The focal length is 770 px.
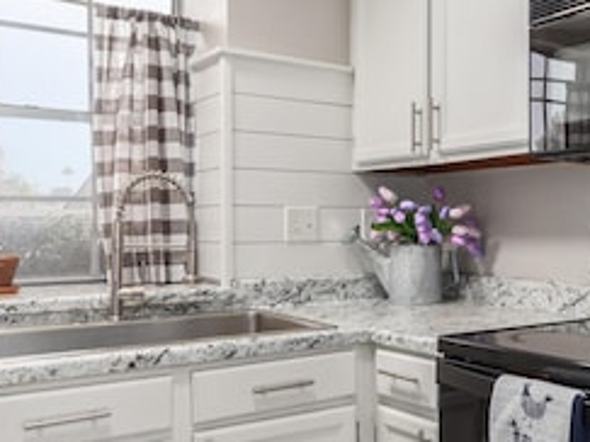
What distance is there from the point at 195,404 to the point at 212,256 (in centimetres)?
84

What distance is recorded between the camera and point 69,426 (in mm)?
1744

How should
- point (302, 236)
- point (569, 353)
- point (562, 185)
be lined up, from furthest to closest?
point (302, 236)
point (562, 185)
point (569, 353)

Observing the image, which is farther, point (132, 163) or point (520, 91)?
point (132, 163)

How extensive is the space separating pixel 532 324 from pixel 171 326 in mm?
1105

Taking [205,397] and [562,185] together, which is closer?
[205,397]

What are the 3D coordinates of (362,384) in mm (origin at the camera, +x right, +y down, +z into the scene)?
(190, 442, 2078)

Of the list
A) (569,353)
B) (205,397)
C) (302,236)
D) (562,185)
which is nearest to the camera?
(569,353)

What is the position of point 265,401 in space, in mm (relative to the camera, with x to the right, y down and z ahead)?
(-61, 446, 1949)

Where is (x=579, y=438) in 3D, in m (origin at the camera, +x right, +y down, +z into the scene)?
(0.52, 0.40, 1.34)

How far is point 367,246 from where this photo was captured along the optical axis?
106 inches

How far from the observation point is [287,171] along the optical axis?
2.67m

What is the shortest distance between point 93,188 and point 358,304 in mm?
972

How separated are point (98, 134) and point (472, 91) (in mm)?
1285

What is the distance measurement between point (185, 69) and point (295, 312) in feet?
3.12

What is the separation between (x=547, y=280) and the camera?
2.31 meters

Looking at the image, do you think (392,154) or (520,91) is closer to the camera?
(520,91)

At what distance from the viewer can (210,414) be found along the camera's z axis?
1884 millimetres

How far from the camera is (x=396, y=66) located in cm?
251

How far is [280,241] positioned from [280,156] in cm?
29

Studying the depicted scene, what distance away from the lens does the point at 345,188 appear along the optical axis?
9.13ft

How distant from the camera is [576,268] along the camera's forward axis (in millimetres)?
2212

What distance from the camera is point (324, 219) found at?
8.99ft
